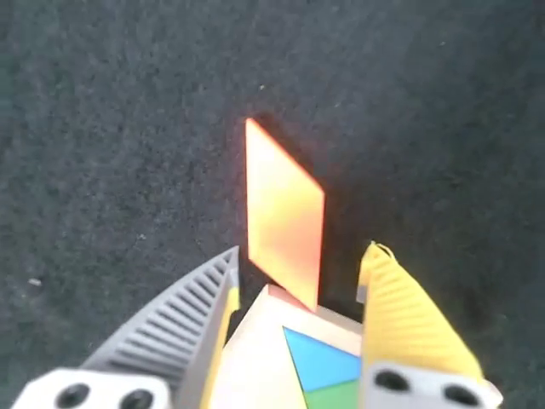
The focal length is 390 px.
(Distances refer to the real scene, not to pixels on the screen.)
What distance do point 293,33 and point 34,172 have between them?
9.0 cm

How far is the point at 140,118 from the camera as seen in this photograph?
0.386 ft

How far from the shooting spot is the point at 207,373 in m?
0.090

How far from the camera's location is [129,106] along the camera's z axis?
0.116 m

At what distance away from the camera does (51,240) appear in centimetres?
13.2

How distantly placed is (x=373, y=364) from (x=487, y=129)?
8.7 centimetres

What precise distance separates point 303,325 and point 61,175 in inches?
3.83

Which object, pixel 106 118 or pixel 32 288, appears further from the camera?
pixel 32 288

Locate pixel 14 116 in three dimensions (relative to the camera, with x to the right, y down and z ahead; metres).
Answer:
(-0.075, -0.025, 0.116)

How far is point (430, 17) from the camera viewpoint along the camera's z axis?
110mm

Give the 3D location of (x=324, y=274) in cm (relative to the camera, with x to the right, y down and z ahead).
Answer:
(2.2, 2.7, 14.1)

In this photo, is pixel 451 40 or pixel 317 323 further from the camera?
pixel 317 323

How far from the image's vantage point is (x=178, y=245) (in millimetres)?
134

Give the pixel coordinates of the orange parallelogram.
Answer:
[283, 214]

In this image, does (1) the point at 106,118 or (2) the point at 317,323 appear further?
(2) the point at 317,323

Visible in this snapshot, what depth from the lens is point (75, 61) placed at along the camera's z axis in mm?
111

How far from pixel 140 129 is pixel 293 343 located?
93 mm

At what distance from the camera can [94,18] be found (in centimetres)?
10.7
